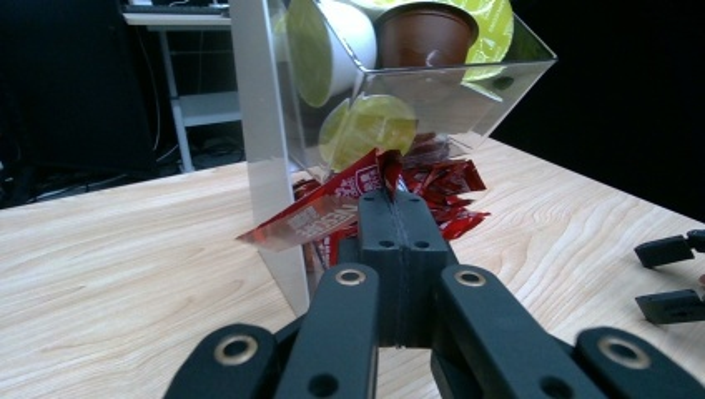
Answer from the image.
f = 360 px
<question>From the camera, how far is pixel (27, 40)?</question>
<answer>About 125.4 cm.</answer>
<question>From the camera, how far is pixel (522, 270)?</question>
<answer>About 35.1 cm.</answer>
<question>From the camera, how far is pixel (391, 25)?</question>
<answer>About 17.3 cm.</answer>
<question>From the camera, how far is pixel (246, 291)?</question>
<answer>About 31.0 cm.</answer>
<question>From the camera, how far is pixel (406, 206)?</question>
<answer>About 10.9 cm.</answer>
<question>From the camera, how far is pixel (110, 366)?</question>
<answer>About 24.4 cm.</answer>
